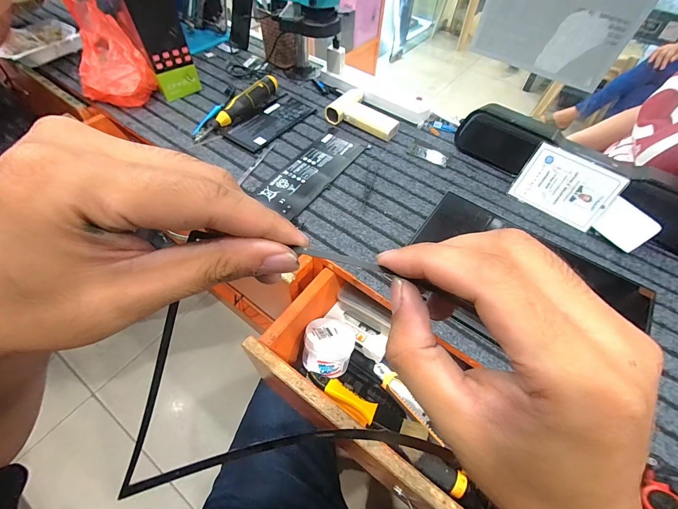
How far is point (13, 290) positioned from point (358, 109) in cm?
63.4

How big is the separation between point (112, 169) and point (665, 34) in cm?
285.9

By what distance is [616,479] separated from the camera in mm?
96

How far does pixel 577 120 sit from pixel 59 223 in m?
2.264

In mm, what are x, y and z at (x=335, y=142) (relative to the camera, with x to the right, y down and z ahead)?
(-8, -213, 607)

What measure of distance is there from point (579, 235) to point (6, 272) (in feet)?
2.116

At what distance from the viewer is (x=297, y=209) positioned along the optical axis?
0.506 meters

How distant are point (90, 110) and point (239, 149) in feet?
1.198

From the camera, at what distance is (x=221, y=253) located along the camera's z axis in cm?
12.3

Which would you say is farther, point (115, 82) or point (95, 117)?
point (95, 117)

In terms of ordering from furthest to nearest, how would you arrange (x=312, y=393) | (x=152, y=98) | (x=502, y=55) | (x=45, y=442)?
(x=45, y=442) → (x=152, y=98) → (x=502, y=55) → (x=312, y=393)

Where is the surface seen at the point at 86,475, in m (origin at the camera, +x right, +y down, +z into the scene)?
(-0.734, 0.641, 0.924)

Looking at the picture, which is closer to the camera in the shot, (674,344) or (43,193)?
(43,193)

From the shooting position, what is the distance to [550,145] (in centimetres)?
51.7

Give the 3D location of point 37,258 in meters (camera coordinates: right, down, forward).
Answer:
(-0.089, 0.001, 0.094)

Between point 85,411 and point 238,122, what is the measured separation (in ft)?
3.423

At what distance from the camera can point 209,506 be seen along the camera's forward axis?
0.465 metres

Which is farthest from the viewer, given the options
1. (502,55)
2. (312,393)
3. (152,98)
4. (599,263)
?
(152,98)

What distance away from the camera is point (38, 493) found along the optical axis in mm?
876

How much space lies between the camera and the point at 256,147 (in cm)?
59.5

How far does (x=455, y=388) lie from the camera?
0.390 ft

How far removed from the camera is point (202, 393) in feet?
3.513

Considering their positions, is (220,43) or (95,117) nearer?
(95,117)
